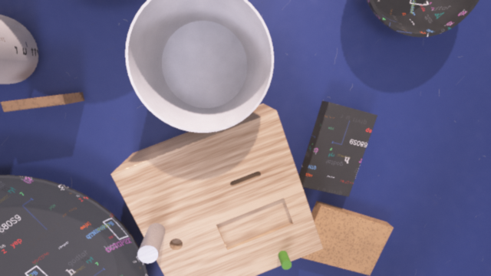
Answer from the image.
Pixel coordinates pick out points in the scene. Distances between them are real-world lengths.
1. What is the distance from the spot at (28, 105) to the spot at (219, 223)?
Around 21.1 cm
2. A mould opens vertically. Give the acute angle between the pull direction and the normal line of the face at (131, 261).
Around 27 degrees
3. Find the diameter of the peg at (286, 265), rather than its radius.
Around 1.0 cm
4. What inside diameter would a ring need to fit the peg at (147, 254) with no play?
Around 1.7 cm
